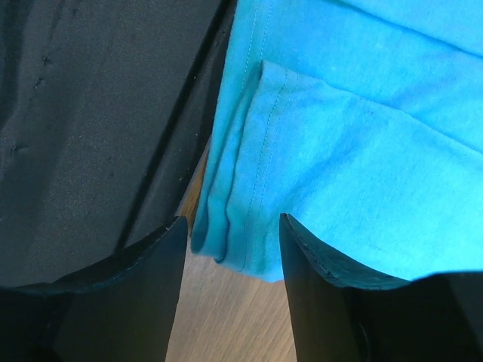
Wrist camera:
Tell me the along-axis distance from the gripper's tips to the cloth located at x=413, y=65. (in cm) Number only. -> 7.6
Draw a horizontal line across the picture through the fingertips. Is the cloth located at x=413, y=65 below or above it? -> above
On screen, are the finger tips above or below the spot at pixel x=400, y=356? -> above
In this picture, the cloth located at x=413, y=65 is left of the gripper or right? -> right
